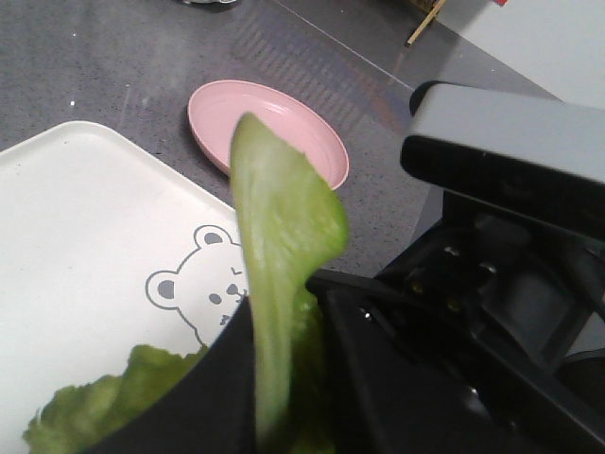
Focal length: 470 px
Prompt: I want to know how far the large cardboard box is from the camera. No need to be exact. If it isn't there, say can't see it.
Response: can't see it

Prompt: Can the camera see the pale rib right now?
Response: yes

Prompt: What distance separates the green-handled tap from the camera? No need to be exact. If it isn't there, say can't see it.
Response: can't see it

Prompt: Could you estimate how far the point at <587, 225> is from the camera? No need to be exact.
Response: Its depth is about 13 centimetres.

